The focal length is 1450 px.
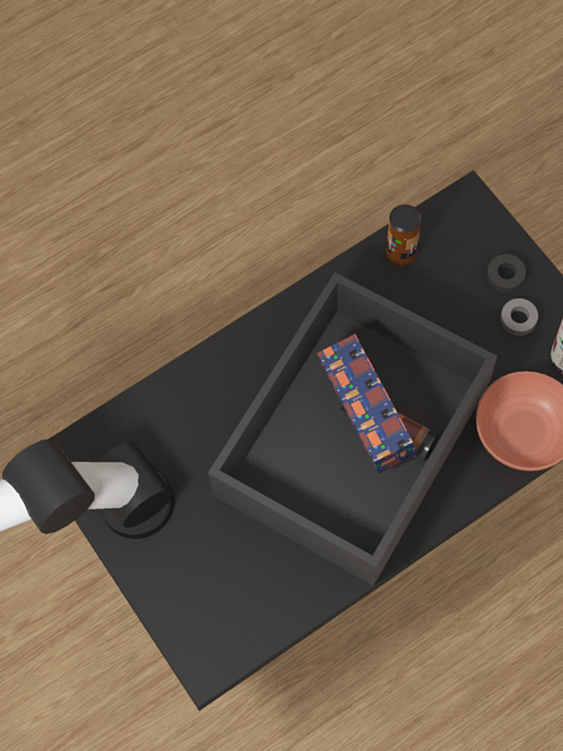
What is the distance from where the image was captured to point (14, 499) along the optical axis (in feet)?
6.671

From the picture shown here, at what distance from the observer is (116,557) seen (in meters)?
2.336

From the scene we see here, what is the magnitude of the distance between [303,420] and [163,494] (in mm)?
294

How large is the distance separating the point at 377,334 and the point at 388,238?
0.164 metres

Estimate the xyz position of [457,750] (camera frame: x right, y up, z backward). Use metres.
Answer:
(0.349, -0.745, -2.871)

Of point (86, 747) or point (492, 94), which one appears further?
point (492, 94)

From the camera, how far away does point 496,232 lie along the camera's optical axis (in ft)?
8.310

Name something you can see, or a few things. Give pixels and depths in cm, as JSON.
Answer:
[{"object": "box", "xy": [367, 403], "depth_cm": 228.8}]

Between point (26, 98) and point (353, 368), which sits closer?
point (353, 368)

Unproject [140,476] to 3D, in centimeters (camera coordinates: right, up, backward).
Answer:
(-21.8, -15.6, -223.2)

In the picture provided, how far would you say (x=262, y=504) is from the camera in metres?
2.238

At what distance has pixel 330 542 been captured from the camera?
2.213 meters

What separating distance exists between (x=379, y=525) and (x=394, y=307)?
0.354 meters

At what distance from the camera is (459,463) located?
237.8cm

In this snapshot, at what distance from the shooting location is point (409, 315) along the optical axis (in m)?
2.347

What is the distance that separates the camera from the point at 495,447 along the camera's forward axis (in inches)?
93.33

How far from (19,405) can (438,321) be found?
1.104 meters

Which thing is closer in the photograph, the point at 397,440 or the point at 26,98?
the point at 397,440
